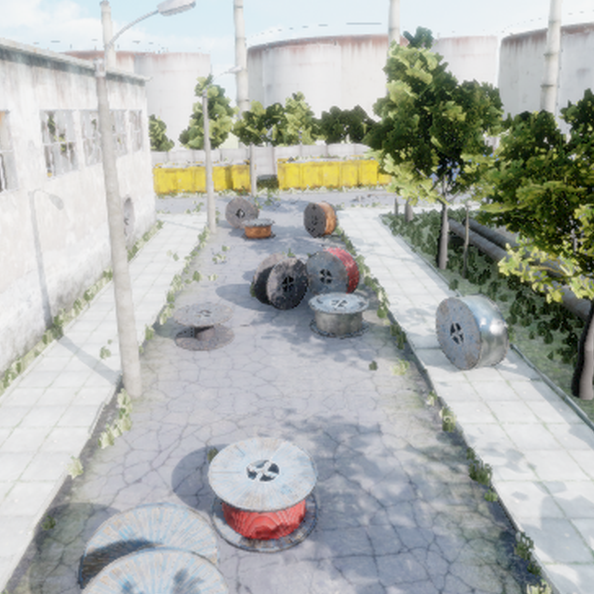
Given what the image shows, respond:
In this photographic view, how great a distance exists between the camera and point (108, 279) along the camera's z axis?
2360 cm

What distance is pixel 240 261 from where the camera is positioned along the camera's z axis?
2697 centimetres

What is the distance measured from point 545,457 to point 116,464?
9.42m

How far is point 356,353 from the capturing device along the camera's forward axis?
17118 mm

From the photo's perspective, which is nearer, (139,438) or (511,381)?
(139,438)

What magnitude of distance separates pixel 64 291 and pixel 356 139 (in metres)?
46.3

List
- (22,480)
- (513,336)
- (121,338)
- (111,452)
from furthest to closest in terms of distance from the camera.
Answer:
(513,336)
(121,338)
(111,452)
(22,480)

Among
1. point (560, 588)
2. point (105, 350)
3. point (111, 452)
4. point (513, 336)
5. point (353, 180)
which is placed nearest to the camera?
point (560, 588)

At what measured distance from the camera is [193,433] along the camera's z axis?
514 inches

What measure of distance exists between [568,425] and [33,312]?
16.2 meters

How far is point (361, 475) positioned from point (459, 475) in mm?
2017

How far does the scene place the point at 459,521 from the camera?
419 inches

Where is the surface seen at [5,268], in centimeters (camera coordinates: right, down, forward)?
(-916, -91, 1550)

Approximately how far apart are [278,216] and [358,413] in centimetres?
2589

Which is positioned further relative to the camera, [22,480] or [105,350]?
[105,350]

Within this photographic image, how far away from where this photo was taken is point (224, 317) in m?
17.6

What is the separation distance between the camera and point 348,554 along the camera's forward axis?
9.85 meters

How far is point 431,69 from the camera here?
30.7 m

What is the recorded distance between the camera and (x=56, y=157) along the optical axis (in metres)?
33.9

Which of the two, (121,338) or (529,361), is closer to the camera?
(121,338)

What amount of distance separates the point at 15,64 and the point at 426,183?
55.8 ft

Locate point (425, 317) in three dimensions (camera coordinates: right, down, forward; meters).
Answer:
(4.55, 0.62, 19.84)

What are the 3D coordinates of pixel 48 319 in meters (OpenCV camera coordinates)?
(-9.23, 0.78, 18.64)
